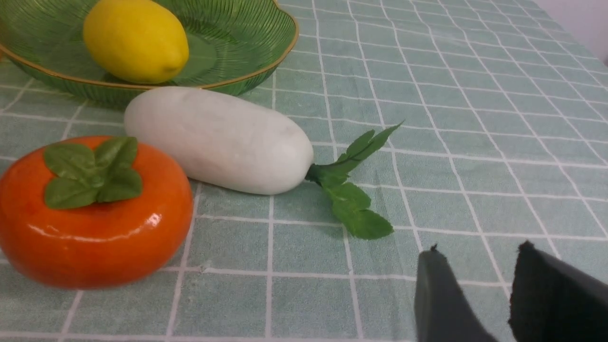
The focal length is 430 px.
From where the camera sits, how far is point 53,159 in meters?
0.20

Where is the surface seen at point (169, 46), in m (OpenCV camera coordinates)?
(-0.108, -0.099, 0.325)

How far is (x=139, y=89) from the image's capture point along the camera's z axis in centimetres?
28.7

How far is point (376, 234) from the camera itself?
10.87 inches

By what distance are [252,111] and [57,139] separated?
0.14m

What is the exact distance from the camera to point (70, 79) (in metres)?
0.29

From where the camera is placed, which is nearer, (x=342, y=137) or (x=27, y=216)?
(x=27, y=216)

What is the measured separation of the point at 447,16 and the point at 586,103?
221mm

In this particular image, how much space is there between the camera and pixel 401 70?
1.493ft

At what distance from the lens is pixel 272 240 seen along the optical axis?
0.860 ft

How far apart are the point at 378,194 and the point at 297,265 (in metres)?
0.09

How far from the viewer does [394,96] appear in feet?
1.35

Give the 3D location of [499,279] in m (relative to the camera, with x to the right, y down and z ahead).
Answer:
(0.115, 0.062, 0.266)

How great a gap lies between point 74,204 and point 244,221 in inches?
4.05

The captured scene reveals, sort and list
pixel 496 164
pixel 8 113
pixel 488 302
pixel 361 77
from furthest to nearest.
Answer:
pixel 361 77 → pixel 496 164 → pixel 8 113 → pixel 488 302

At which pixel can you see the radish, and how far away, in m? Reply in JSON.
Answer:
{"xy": [219, 140], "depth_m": 0.254}

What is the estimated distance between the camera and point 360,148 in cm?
28.1

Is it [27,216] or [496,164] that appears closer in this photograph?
[27,216]
